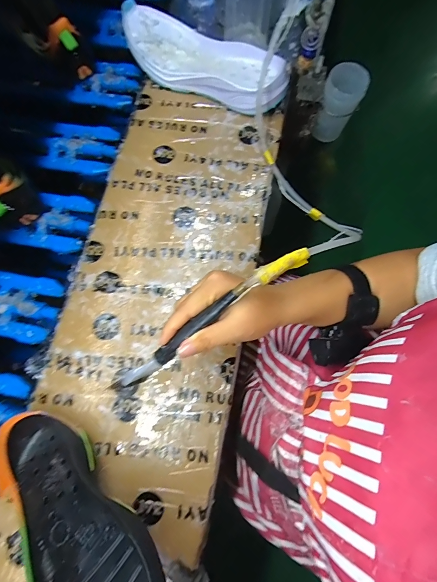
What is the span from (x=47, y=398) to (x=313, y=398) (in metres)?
0.309

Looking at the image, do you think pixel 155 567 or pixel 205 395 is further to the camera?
pixel 205 395

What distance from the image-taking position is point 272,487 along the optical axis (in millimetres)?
362

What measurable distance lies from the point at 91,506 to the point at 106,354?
0.517ft

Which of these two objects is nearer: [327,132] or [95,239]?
[95,239]

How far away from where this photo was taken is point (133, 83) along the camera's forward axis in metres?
0.555

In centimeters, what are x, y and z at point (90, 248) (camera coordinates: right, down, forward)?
(-17.8, -5.9, 42.6)

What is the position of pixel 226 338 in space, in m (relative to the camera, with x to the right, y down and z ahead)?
(0.007, 0.041, 0.265)

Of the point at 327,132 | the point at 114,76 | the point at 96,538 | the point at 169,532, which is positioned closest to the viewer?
the point at 96,538

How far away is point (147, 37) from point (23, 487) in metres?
0.641

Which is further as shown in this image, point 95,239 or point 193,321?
point 95,239

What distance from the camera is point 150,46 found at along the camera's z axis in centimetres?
49.3

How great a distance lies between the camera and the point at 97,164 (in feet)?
1.670

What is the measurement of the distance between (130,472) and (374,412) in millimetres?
279

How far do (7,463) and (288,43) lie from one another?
0.717 m

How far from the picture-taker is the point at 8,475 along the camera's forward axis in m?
0.316

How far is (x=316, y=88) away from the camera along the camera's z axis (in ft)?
1.875

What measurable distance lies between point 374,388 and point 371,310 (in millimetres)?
120

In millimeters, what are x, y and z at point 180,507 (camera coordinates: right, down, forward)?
(-42, 239, 339)

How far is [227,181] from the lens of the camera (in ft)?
1.465

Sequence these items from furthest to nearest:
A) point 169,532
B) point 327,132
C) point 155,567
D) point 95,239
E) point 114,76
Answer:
point 327,132
point 114,76
point 95,239
point 169,532
point 155,567

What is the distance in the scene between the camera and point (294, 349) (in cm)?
41.3

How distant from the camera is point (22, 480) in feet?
1.050
